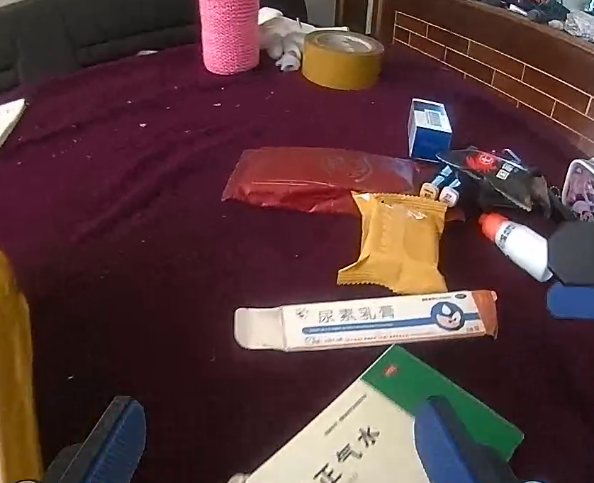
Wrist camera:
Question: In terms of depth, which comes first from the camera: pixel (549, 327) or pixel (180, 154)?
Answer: pixel (549, 327)

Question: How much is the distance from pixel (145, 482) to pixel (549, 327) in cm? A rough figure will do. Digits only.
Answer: 24

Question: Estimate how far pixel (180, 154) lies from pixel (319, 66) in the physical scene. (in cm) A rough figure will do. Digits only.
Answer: 24

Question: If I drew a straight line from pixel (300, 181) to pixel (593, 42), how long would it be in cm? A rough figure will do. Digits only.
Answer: 95

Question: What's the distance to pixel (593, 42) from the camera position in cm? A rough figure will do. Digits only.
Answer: 77

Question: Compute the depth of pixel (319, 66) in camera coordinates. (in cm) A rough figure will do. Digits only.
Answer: 51

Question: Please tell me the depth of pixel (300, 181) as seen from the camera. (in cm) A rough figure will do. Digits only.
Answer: 30

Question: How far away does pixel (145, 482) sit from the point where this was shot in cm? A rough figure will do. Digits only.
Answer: 16

